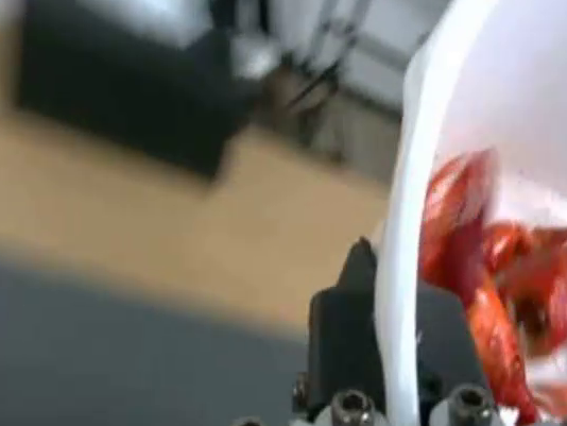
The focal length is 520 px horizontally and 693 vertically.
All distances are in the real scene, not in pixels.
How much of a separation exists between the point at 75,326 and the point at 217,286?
12.3 centimetres

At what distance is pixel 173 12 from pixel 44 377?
0.942 feet

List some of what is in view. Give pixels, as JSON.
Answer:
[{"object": "shells", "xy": [565, 321]}, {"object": "thin white wall", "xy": [402, 395]}]

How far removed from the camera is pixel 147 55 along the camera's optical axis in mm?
469

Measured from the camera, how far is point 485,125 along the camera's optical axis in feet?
0.641

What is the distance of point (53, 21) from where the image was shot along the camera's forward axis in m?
0.443

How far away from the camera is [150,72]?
0.472 meters

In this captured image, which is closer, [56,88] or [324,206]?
[56,88]

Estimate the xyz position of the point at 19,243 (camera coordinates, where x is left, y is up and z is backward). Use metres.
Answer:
(0.196, -0.018, -0.403)

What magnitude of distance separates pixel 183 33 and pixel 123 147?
0.098 metres

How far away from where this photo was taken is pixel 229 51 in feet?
1.766

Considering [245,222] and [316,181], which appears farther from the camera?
[316,181]

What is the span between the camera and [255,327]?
0.444 m

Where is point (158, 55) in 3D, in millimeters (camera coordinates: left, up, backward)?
(107, 102, -472)

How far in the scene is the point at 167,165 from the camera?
518 millimetres

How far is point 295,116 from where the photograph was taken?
241.7 cm

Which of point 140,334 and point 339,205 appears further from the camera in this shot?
point 339,205
